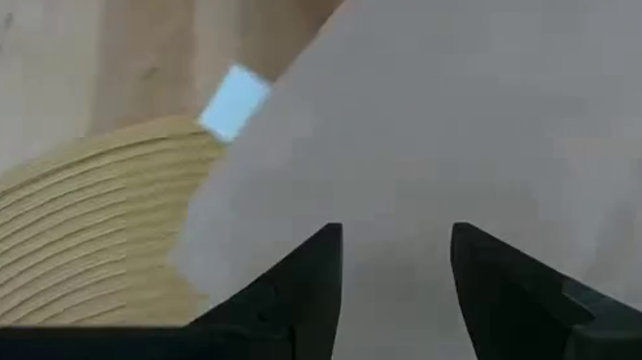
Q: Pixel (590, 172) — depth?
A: 12.5 cm.
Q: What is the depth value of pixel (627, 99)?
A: 12.7 cm.
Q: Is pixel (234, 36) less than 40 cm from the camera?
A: Yes.
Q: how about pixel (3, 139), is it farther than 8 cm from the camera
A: Yes.
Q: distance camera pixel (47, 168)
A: 16.7 cm.
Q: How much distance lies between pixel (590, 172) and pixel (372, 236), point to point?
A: 7.2 cm.
